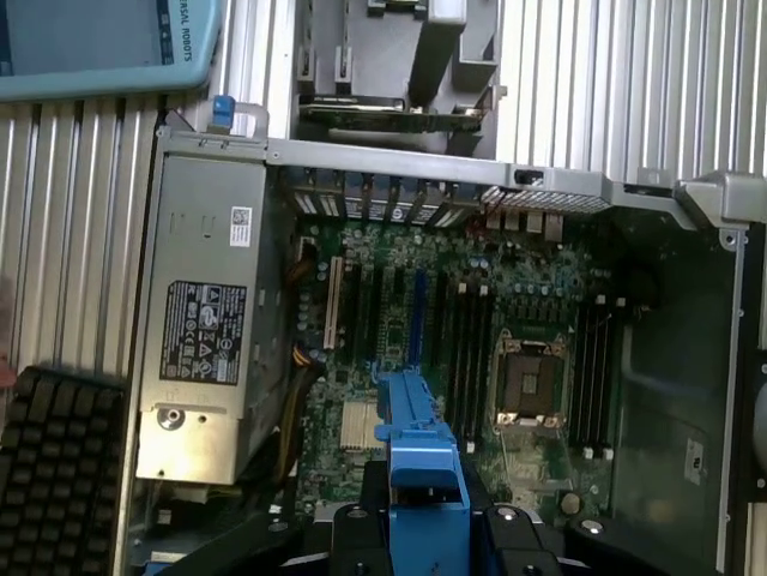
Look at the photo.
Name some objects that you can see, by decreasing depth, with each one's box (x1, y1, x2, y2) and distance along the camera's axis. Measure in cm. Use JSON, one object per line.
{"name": "open metal computer case", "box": [0, 0, 767, 574], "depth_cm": 49.3}
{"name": "green computer motherboard", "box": [295, 221, 626, 524], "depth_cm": 46.1}
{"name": "grey metal bracket", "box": [452, 35, 499, 92], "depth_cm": 45.7}
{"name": "grey metal bracket", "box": [334, 0, 352, 95], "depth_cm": 45.5}
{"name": "grey metal bracket", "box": [297, 46, 316, 95], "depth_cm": 45.2}
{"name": "light blue tablet", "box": [0, 0, 221, 101], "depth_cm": 43.9}
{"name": "black computer keyboard", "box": [0, 368, 123, 576], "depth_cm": 42.5}
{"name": "grey metal bracket", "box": [409, 0, 467, 107], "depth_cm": 35.4}
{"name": "grey metal bracket", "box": [636, 167, 675, 188], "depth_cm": 33.4}
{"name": "grey metal bracket", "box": [674, 172, 767, 228], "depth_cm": 32.2}
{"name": "grey metal bracket", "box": [266, 139, 696, 230], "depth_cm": 31.3}
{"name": "silver power supply unit", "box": [137, 156, 290, 484], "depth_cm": 30.2}
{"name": "grey metal bracket", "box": [157, 126, 267, 162], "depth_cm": 30.1}

